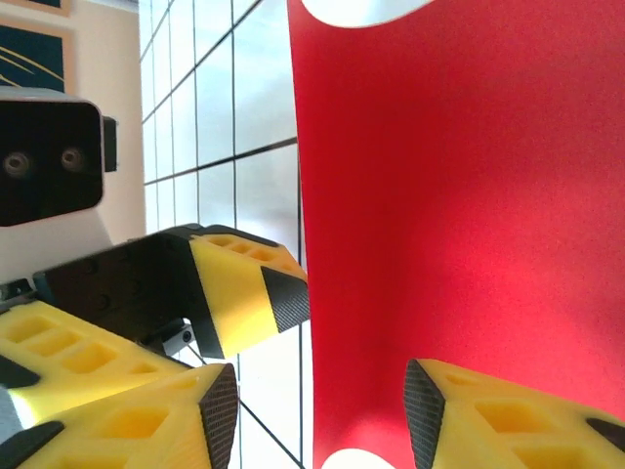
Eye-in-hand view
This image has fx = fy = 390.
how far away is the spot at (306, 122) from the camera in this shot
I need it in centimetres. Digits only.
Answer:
18.9
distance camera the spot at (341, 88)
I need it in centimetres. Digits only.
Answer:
17.2
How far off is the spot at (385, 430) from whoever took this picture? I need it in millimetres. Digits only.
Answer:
168
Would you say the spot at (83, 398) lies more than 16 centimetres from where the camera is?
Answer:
no
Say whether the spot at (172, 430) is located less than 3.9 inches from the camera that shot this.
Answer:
yes
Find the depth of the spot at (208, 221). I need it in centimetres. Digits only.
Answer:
36.7
